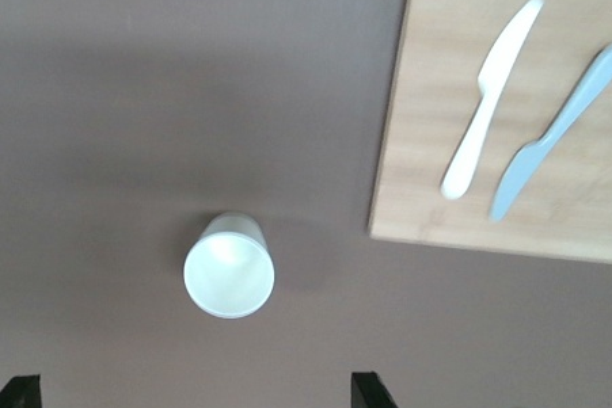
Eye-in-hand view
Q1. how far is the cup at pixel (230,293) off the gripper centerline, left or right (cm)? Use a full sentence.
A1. Measured sideways from the fingers, the position of the cup at pixel (230,293) is 1.3 cm to the right.

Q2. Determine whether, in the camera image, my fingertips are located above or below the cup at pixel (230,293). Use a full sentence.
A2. The fingertips appear below the cup at pixel (230,293) in the camera image.

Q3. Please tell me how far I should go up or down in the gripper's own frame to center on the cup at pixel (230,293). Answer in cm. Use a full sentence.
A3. The gripper's vertical error to the cup at pixel (230,293), expressed in its own frame, is 6.9 cm down.

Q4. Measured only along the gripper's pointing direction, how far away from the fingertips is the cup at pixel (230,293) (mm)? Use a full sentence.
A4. Along where the gripper points, the separation between its tips and the cup at pixel (230,293) is 305 mm.

